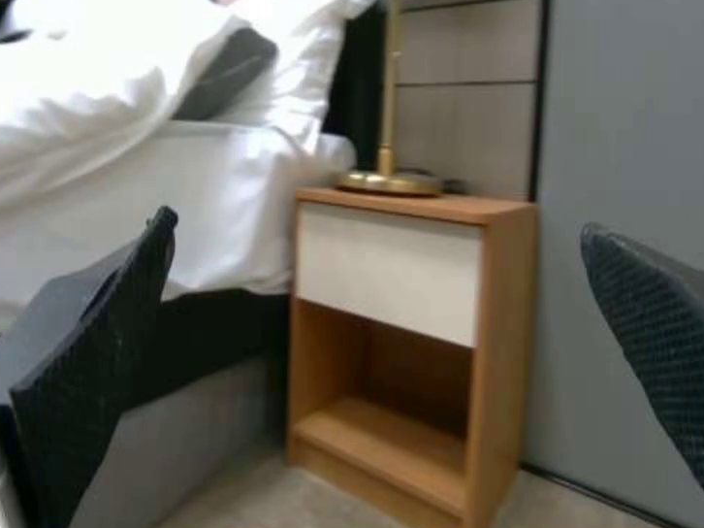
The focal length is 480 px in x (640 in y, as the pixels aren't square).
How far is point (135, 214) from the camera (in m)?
0.635
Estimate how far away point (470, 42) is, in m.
0.937
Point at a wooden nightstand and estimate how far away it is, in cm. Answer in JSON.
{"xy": [411, 309], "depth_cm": 74.8}
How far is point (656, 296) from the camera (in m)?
0.093
